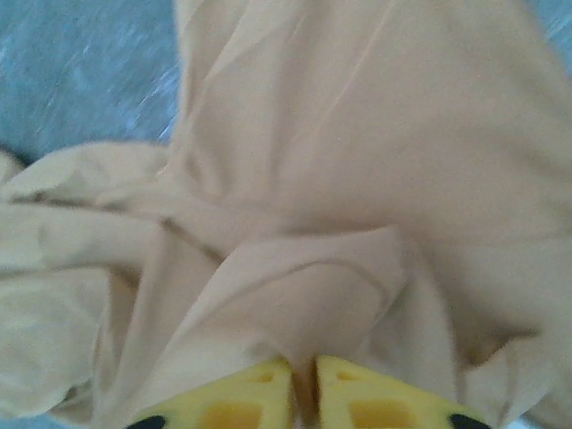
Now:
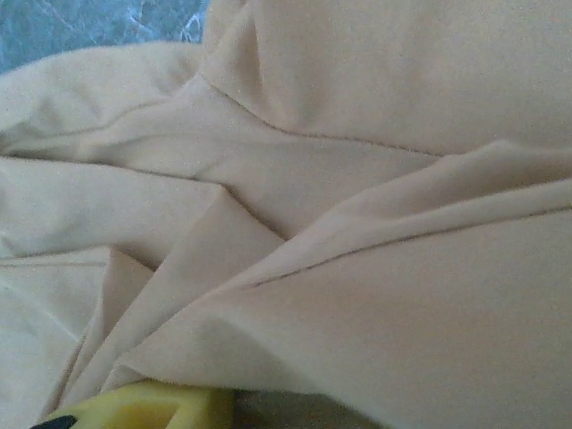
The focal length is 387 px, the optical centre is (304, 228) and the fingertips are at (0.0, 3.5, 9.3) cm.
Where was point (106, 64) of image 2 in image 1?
[115, 154]
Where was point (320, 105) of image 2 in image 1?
[232, 186]
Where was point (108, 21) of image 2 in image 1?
[116, 125]
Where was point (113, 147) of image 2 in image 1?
[117, 202]
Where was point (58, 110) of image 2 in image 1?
[85, 177]
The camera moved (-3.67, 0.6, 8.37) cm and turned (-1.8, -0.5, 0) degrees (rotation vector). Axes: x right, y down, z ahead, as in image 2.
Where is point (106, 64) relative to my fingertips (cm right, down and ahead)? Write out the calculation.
Match in image 1: (115, 154)
Lens distortion: small
Without the rotation = (115, 154) rotated by (1.8, 0.5, 0) degrees = (118, 142)
Disparity in y = 142 - 64 = 78 px
Pixels from centre = 142 - 228 = -86 px
Depth = (focal length × move down - pixels from centre × move ahead) / disparity = (387 × 0.6 - (-86) × 8.37) / 78 = (232.2 - (-719.82)) / 78 = 952.02 / 78 = 12.2 cm
Right of the camera = (x - centre x) × depth / focal length = (106 - 304) × 12.2 / 387 = -6.2 cm
Down from the camera = (y - centre y) × depth / focal length = (64 - 228) × 12.2 / 387 = -5.2 cm
From the fingertips = (right, down, depth) - fingertips = (-6.2, -5.2, 12.2) - (0.0, 3.5, 9.3) = (-6.2, -8.7, 2.9) cm
Between the fingers? no
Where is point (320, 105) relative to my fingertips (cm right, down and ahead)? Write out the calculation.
Match in image 1: (232, 186)
Lens distortion: small
Without the rotation = (232, 186) rotated by (1.8, 0.5, 0) degrees = (235, 174)
Disparity in x = 235 - 320 = -85 px
Pixels from centre = 235 - 304 = -69 px
Depth = (focal length × move right - pixels from centre × move ahead) / disparity = (387 × (-3.67) - (-69) × 8.37) / (-85) = (-1420.29 - (-577.53)) / (-85) = -842.76 / (-85) = 9.9 cm
Right of the camera = (x - centre x) × depth / focal length = (320 - 304) × 9.9 / 387 = 0.4 cm
Down from the camera = (y - centre y) × depth / focal length = (105 - 228) × 9.9 / 387 = -3.1 cm
From the fingertips = (right, down, depth) - fingertips = (0.4, -3.1, 9.9) - (0.0, 3.5, 9.3) = (0.4, -6.6, 0.6) cm
Between the fingers? no
